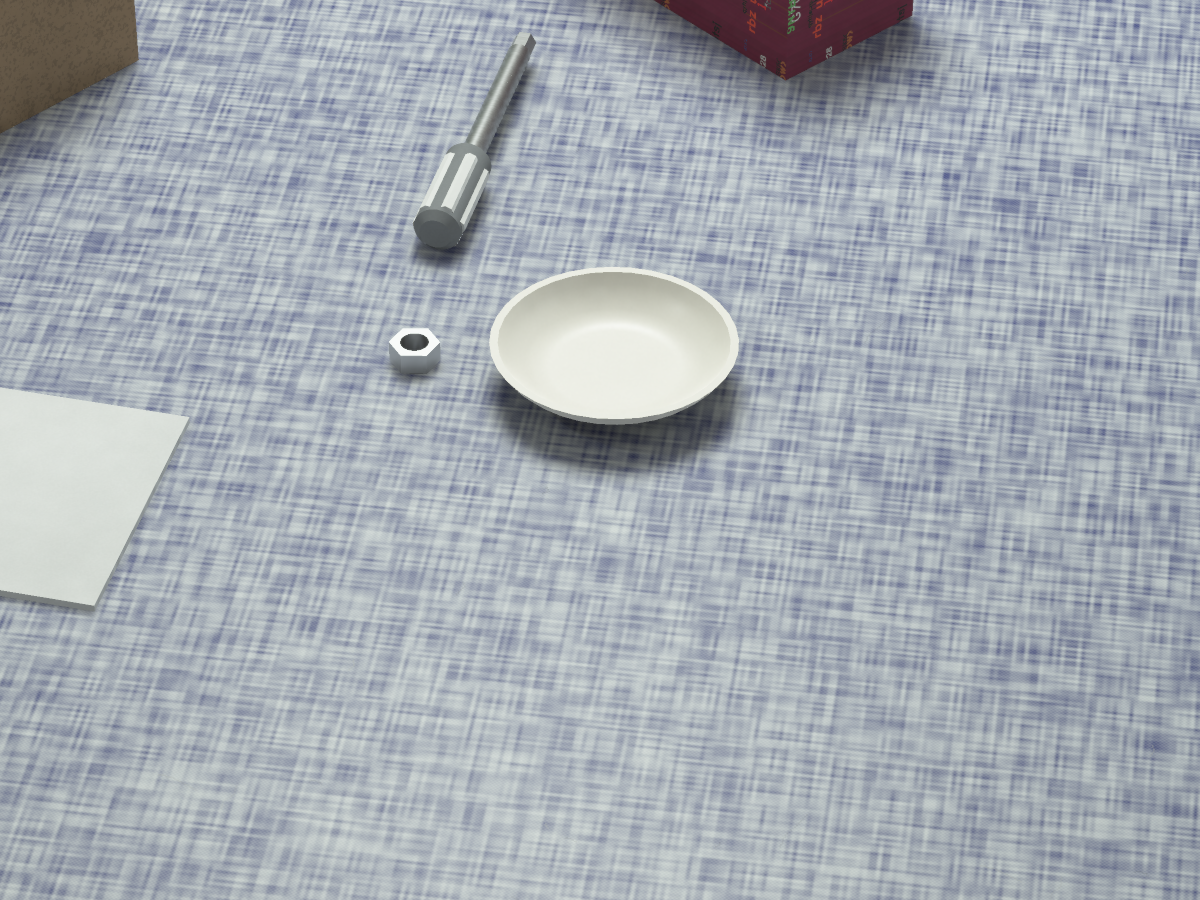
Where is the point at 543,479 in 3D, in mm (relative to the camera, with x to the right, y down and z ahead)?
(-20, 10, 1465)

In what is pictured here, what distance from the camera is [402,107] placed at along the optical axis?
5.390ft

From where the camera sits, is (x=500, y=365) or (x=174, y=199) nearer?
(x=500, y=365)

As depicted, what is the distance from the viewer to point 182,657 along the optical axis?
1.391 m

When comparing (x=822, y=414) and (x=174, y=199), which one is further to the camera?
(x=174, y=199)

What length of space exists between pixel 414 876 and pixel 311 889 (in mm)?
32

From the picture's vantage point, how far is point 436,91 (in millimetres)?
1652

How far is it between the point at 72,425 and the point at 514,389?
0.158 meters

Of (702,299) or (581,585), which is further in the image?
(702,299)

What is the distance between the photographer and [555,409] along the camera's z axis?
1469 mm

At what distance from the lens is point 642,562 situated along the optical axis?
4.694ft

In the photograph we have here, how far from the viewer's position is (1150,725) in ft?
4.491

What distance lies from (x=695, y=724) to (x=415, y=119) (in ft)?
1.186

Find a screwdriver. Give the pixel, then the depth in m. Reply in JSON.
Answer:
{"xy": [470, 158], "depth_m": 1.583}

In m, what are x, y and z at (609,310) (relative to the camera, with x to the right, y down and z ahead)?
(0.003, -0.051, 1.530)

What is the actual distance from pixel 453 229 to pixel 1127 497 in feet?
0.906

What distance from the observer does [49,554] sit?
1428mm

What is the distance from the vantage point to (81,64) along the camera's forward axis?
5.388 ft

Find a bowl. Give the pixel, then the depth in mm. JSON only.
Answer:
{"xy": [614, 344], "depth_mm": 1519}
